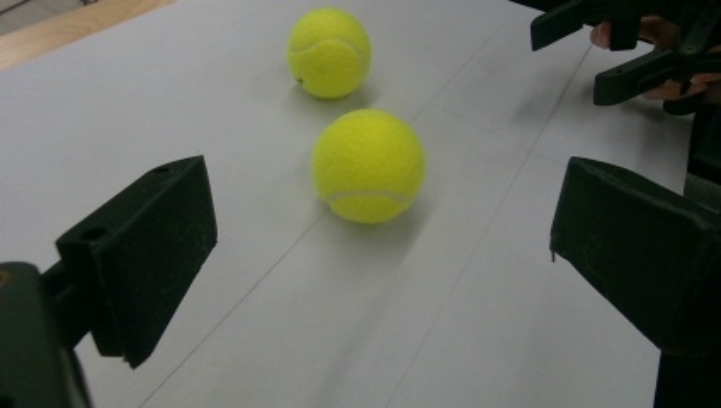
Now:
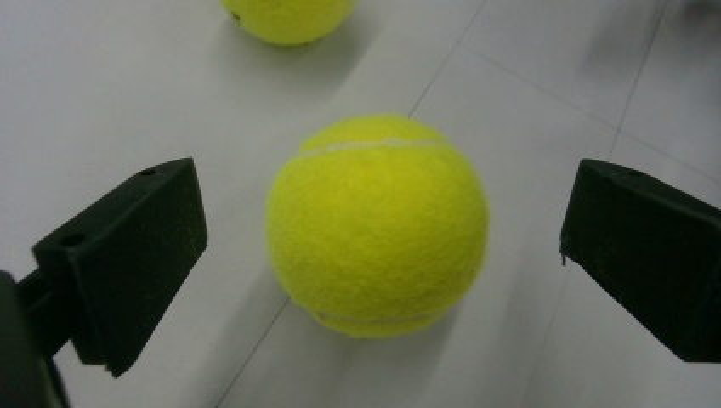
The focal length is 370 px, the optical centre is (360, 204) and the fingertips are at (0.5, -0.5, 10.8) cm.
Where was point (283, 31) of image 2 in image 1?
[325, 88]
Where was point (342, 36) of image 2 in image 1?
[359, 97]
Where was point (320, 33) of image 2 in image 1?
[347, 91]
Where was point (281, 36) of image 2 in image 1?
[324, 92]
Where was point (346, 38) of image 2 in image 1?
[360, 98]
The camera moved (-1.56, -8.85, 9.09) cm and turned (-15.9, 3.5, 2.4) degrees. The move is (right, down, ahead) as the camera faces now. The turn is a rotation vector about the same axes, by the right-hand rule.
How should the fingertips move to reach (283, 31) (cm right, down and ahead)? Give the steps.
Match in image 1: (325, 88)
Lens distortion: small
Without the rotation = (325, 88) rotated by (15.9, -3.5, -2.4) degrees = (287, -38)
Parallax in y = -38 - 31 = -69 px
Pixels from centre = -38 - 204 = -242 px
Depth = (focal length · move down - pixels from centre · move ahead) / parallax = (370 · (-8.85) - (-242) · 9.09) / (-69) = (-3274.5 - (-2199.78)) / (-69) = -1074.72 / (-69) = 15.6 cm
Right of the camera = (x - centre x) · depth / focal length = (283 - 360) · 15.6 / 370 = -3.2 cm
Down from the camera = (y - centre y) · depth / focal length = (31 - 204) · 15.6 / 370 = -7.3 cm
From the fingertips = (right, down, depth) - fingertips = (-3.2, -7.3, 15.6) - (0.5, -0.5, 10.8) = (-3.7, -6.8, 4.8) cm
Between the fingers? no
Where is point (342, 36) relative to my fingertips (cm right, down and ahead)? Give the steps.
Match in image 1: (359, 97)
Lens distortion: small
Without the rotation = (359, 97) rotated by (15.9, -3.5, -2.4) degrees = (327, -27)
Parallax in y = -27 - 36 = -63 px
Pixels from centre = -27 - 204 = -231 px
Depth = (focal length · move down - pixels from centre · move ahead) / parallax = (370 · (-8.85) - (-231) · 9.09) / (-63) = (-3274.5 - (-2099.79)) / (-63) = -1174.71 / (-63) = 18.6 cm
Right of the camera = (x - centre x) · depth / focal length = (342 - 360) · 18.6 / 370 = -0.9 cm
Down from the camera = (y - centre y) · depth / focal length = (36 - 204) · 18.6 / 370 = -8.4 cm
From the fingertips = (right, down, depth) - fingertips = (-0.9, -8.4, 18.6) - (0.5, -0.5, 10.8) = (-1.4, -7.9, 7.8) cm
Between the fingers? no
